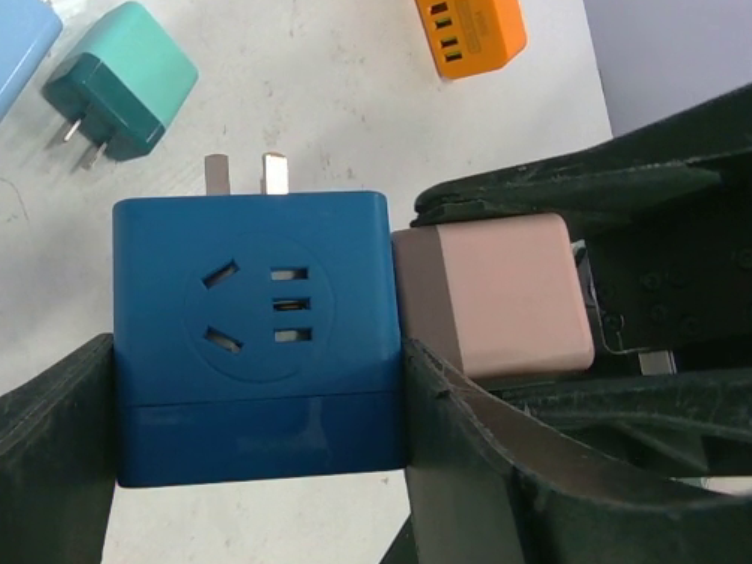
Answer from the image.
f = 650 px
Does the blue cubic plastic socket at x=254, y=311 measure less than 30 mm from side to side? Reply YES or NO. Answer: NO.
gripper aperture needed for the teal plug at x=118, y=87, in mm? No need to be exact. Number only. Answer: 42
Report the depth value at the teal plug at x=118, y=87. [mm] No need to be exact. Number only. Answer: 232
